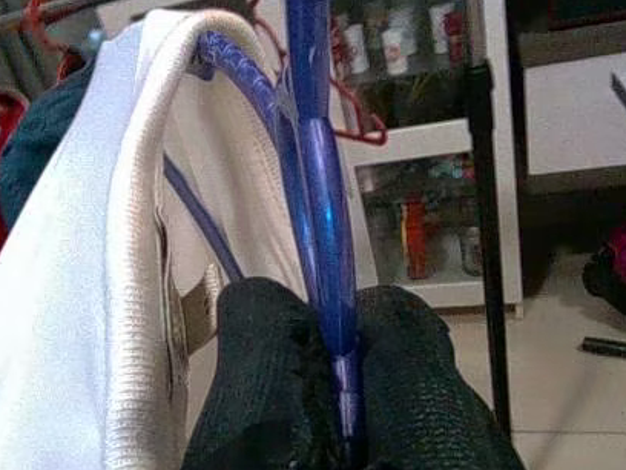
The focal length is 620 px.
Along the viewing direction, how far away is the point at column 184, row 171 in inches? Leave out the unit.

7.1

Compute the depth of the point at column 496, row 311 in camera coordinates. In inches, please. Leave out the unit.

31.6

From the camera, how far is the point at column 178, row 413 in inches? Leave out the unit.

4.1

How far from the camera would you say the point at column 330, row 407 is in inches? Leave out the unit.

2.7

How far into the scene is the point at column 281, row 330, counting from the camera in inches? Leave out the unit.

3.0

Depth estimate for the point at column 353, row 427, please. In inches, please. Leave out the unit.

2.8

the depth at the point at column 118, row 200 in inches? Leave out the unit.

4.5

